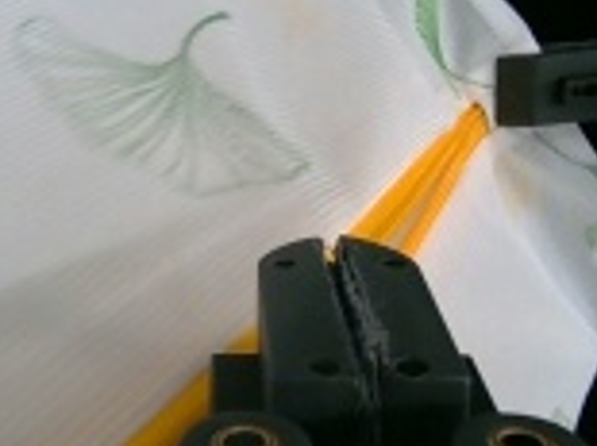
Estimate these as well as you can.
The depth of the spot at pixel (494,236) is 260 mm.
In camera coordinates, the spot at pixel (367,128) has a depth of 228 mm.
The spot at pixel (117,355) lies at roughly 129 mm from the camera.
The distance from the camera to the spot at pixel (398,148) comes out to 234 mm.
Comparing how far the spot at pixel (125,305) and the spot at pixel (521,278) are from the camera, the nearer is the spot at pixel (125,305).
From the look of it, the spot at pixel (179,363) is 142 mm from the camera.
The Euclidean distance from the spot at pixel (117,355) to the spot at pixel (125,305) measures 11 mm.
